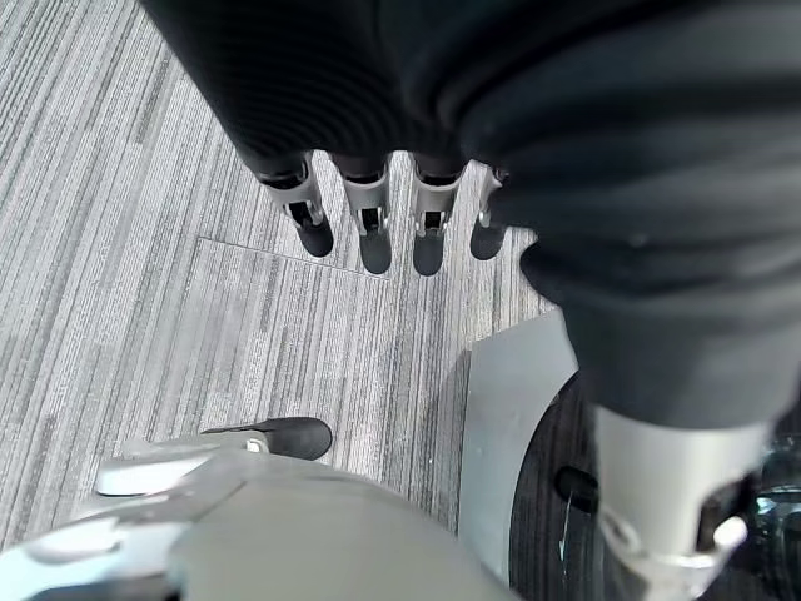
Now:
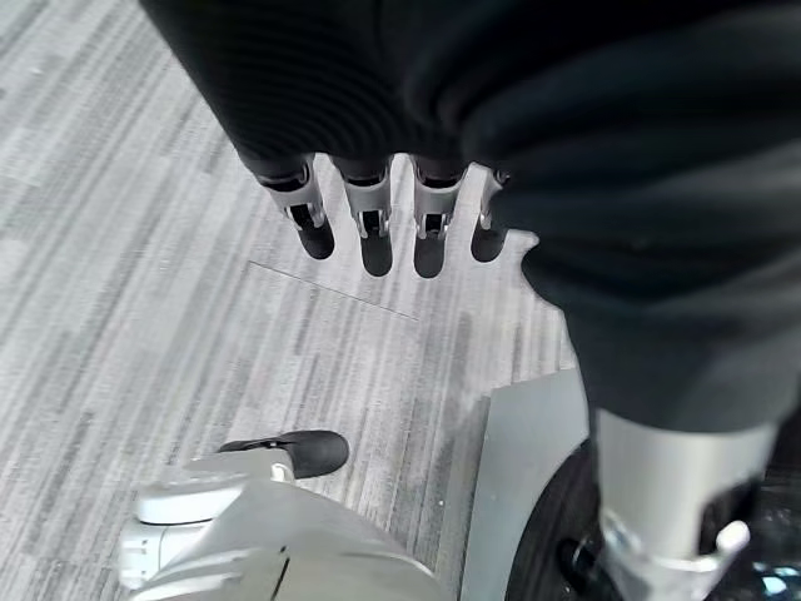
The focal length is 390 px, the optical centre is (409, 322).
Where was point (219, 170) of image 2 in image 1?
[152, 139]
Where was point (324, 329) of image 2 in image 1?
[290, 302]
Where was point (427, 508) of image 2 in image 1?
[416, 468]
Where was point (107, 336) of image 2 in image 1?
[55, 334]
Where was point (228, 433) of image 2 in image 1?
[200, 421]
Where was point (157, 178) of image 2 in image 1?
[82, 157]
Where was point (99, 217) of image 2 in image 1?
[26, 207]
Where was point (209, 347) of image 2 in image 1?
[168, 334]
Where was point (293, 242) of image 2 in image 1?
[244, 210]
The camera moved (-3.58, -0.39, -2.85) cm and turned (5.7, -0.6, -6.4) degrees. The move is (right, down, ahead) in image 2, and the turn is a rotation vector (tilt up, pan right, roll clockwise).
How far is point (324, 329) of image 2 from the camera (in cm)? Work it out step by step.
Same point in image 1: (290, 302)
Lens distortion: small
Corrected for the turn = (290, 302) rotated by (-5.7, 0.6, 6.4) degrees = (295, 328)
Shift in x = 295 - 324 = -29 px
Pixels from centre = 295 - 409 = -114 px
Depth = (focal length * move right - pixels from centre * move ahead) / shift = (390 * (-3.58) - (-114) * (-2.85)) / (-29) = (-1396.2 - 324.9) / (-29) = -1721.1 / (-29) = 59.3 cm
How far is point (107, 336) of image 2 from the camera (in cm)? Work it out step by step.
Same point in image 1: (55, 334)
Lens distortion: small
Corrected for the turn = (55, 334) rotated by (-5.7, 0.6, 6.4) degrees = (60, 333)
Shift in x = 60 - 107 = -47 px
Pixels from centre = 60 - 409 = -349 px
Depth = (focal length * move right - pixels from centre * move ahead) / shift = (390 * (-3.58) - (-349) * (-2.85)) / (-47) = (-1396.2 - 994.65) / (-47) = -2390.85 / (-47) = 50.9 cm
